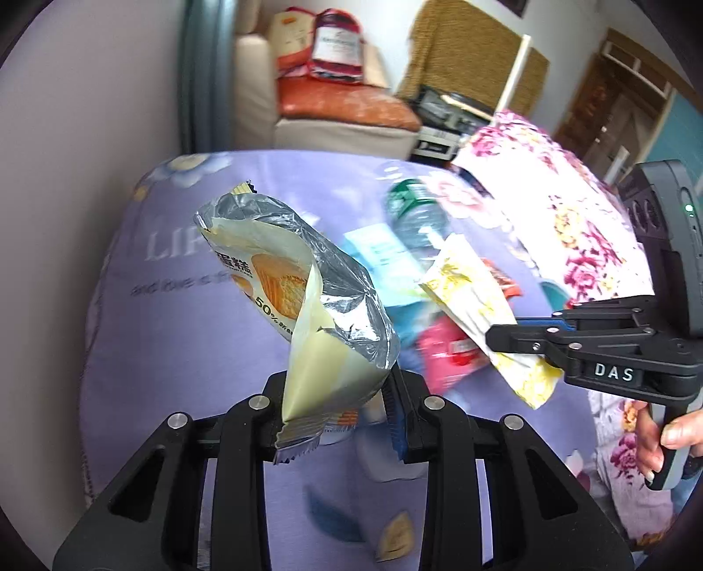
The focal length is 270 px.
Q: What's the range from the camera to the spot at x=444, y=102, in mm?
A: 1441 millimetres
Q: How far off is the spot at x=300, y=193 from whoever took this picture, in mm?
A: 340 millimetres
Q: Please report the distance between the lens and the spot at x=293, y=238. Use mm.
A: 92 millimetres
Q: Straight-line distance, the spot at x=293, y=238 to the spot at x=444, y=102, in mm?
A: 1961 millimetres
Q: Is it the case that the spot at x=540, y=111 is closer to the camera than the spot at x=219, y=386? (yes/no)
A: no
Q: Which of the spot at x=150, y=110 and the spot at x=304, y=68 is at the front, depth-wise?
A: the spot at x=150, y=110
